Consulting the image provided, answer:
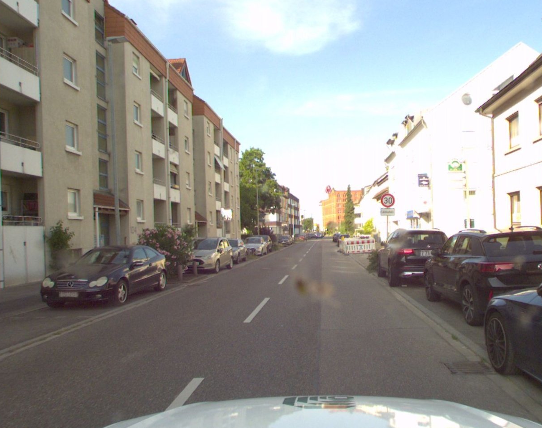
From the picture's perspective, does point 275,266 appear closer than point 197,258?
No

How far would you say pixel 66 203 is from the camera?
18.5m

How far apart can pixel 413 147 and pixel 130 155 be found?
21970mm

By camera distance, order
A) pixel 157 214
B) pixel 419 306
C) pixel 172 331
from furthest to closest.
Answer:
1. pixel 157 214
2. pixel 419 306
3. pixel 172 331

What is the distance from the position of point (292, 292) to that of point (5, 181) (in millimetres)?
12228

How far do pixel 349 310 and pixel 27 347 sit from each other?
17.8ft

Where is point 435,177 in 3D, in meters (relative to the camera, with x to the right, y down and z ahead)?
(11.43, -2.44, 28.91)

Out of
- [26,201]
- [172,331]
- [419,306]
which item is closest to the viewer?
[172,331]

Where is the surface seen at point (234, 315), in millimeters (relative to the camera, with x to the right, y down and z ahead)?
(-667, 1950, 8442)

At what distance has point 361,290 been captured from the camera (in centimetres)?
1134

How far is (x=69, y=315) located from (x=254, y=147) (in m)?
72.7

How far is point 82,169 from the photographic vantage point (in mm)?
19912

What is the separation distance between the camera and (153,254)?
13181 millimetres

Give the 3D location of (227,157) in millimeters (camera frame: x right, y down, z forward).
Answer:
(-4577, -6233, 49907)

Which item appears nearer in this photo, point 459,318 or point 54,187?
point 459,318

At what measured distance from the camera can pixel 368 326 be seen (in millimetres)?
6903

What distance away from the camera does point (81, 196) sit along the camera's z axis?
64.7ft

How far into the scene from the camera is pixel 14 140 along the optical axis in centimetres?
1766

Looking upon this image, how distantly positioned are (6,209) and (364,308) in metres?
14.7

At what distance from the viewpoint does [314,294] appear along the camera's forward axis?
35.1 feet

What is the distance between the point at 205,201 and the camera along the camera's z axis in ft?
131

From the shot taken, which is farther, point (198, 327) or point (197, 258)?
point (197, 258)

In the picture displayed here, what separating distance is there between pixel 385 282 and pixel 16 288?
11683 mm
